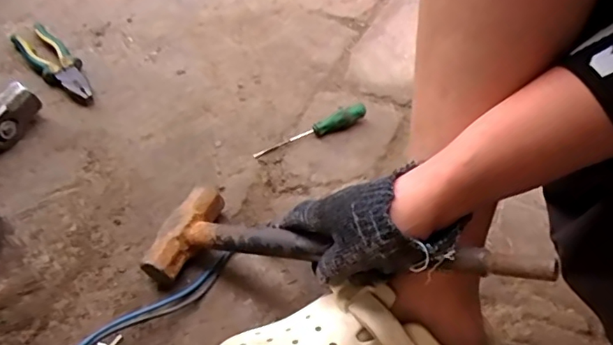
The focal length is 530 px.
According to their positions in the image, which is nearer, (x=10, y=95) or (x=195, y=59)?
(x=10, y=95)

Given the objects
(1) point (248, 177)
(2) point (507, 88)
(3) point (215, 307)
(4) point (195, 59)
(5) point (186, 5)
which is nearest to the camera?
(2) point (507, 88)

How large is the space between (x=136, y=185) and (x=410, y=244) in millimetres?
368

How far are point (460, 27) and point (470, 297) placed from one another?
212mm

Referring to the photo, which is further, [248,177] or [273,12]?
[273,12]

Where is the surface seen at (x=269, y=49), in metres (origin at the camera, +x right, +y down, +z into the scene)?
(-0.052, -0.173, 0.749)

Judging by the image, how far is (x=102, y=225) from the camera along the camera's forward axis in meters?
0.571

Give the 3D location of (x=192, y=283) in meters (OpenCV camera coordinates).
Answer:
(-0.112, 0.109, 0.521)

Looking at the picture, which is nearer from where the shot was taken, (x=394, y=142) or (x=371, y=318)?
(x=371, y=318)

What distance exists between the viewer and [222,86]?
70.5 cm

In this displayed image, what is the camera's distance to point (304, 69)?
722 millimetres

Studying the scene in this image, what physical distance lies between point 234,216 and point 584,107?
0.363 m

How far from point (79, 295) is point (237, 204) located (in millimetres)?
183

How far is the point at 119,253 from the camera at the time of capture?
54.9cm

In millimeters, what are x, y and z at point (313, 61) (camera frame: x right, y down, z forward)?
(10, -153, 733)

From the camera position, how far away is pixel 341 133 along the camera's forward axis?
0.652 meters

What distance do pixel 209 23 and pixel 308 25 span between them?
14.8 cm

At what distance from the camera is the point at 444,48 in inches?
14.26

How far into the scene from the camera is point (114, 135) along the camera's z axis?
651 millimetres

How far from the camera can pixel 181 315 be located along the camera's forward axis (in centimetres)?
50.1

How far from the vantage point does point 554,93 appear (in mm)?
333

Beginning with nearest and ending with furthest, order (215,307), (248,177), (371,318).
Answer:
(371,318) → (215,307) → (248,177)

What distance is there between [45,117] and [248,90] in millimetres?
259
